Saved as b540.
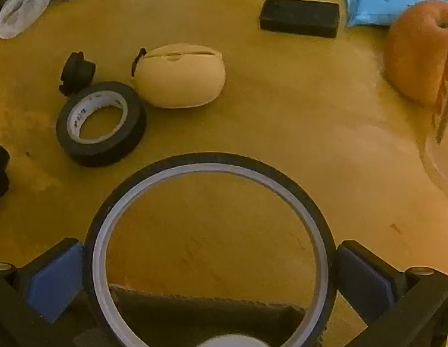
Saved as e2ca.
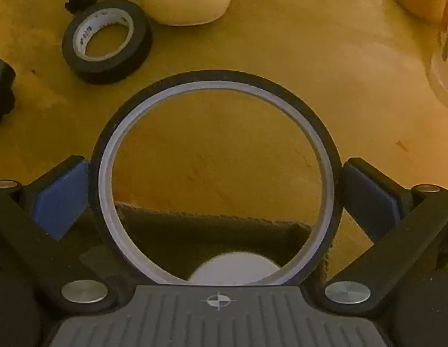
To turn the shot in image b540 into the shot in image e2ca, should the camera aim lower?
Yes.
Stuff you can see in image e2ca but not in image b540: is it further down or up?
Down.
